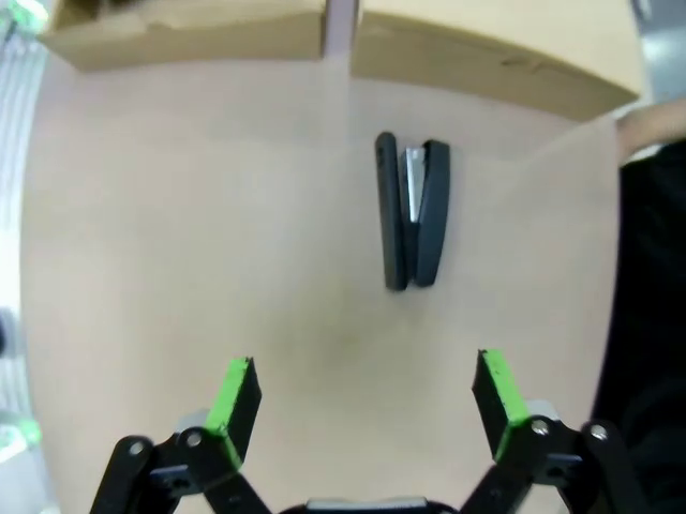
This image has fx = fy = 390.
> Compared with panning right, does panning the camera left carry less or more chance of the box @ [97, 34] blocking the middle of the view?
More
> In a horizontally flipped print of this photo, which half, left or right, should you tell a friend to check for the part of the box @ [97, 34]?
Right
